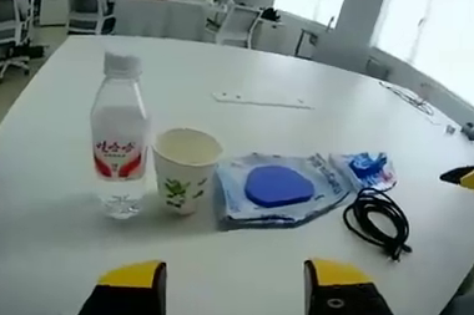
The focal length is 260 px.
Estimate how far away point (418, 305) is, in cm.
22.9
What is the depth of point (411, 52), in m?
2.215
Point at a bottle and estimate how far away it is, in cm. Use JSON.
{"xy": [119, 118], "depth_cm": 19.9}
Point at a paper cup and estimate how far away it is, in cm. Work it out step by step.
Position in the image: (185, 153)
Endpoints: (172, 209), (192, 129)
Apparent size = √((192 - 172)² + (209 - 129)²) = 82 px
Physical size ≈ 9.2 cm
Depth = focal length · physical size / apparent size = 260 · 9.2 / 82 = 29.2 cm
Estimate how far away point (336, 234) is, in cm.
31.8
